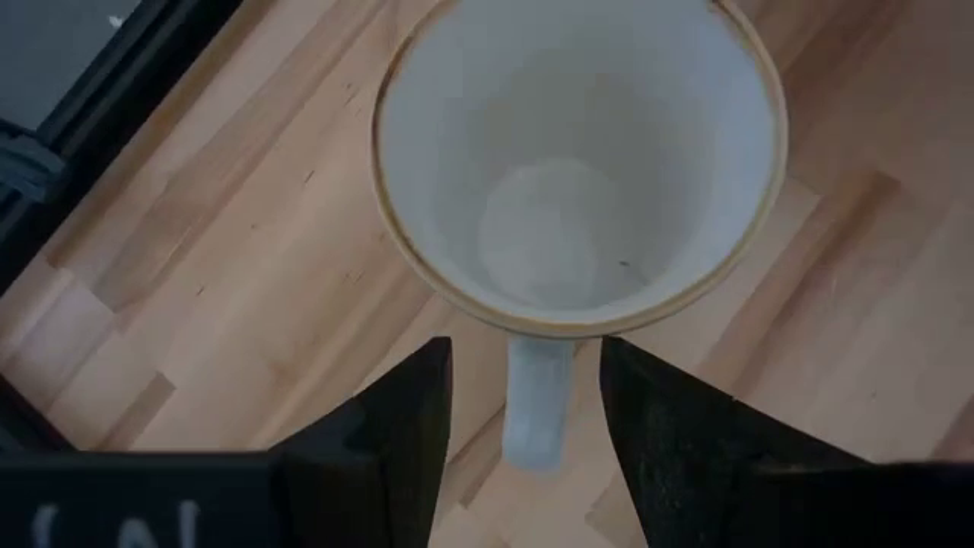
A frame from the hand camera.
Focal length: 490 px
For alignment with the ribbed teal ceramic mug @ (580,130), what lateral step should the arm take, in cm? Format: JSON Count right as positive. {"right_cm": 1.5}
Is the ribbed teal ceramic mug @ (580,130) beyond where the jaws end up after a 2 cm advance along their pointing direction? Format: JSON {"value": true}
